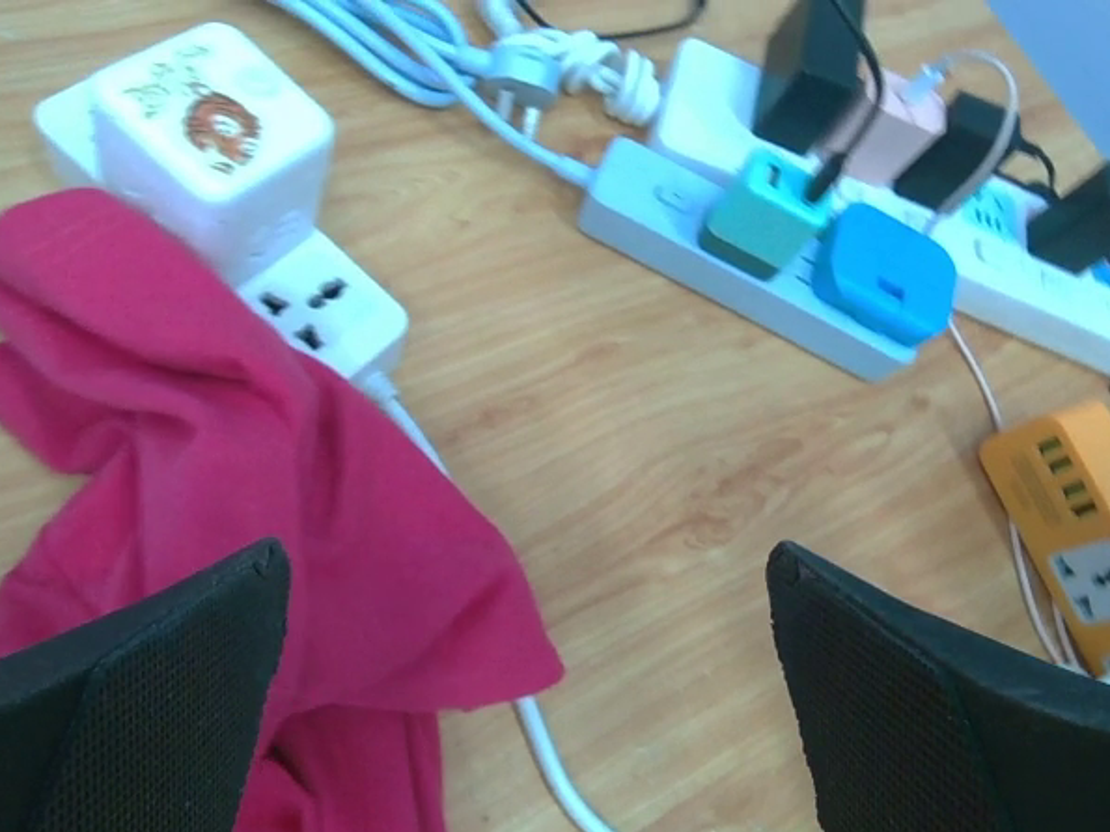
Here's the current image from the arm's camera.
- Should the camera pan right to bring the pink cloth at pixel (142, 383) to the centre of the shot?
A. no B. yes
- A
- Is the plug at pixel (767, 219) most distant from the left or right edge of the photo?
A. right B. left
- B
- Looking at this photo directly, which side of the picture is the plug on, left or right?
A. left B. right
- B
